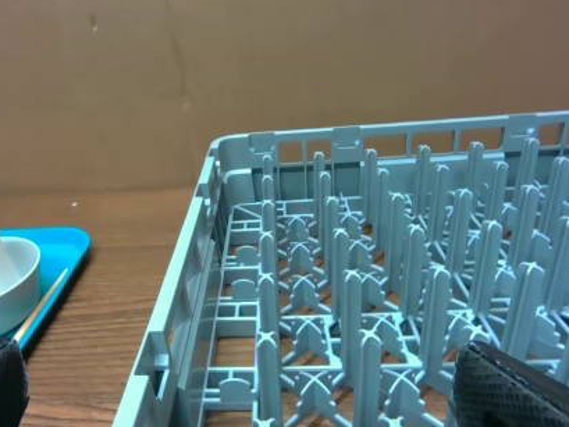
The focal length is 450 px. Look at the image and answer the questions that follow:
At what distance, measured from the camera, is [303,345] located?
1.077ft

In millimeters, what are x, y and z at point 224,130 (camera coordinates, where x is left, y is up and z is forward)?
(82, 113, 602)

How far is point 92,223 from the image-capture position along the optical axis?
0.555 m

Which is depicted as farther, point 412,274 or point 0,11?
point 0,11

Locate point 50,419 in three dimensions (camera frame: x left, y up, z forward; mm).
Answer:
(162, -143, 301)

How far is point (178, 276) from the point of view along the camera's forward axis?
27.3 cm

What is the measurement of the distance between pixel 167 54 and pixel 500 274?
0.444 metres

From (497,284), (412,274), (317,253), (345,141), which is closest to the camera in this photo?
(412,274)

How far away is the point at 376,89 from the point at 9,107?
502 millimetres

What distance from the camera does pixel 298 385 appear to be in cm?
29.3

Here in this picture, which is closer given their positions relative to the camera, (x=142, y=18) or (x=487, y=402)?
(x=487, y=402)

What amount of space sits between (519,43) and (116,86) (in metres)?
0.501

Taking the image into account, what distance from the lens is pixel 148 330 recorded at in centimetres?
23.0

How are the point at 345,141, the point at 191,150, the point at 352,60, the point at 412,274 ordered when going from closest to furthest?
the point at 412,274
the point at 345,141
the point at 352,60
the point at 191,150

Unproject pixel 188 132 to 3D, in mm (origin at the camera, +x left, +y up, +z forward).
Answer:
(132, 110, 604)

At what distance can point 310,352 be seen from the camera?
1.093 feet

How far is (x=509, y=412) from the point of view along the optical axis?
82mm

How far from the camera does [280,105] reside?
58.7 cm

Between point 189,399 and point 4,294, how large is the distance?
19.7 cm

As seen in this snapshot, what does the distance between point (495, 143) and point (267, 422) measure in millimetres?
449

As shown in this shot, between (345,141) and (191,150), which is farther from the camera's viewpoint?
(191,150)

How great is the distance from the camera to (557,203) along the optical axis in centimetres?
42.4

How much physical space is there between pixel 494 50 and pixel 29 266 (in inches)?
22.23
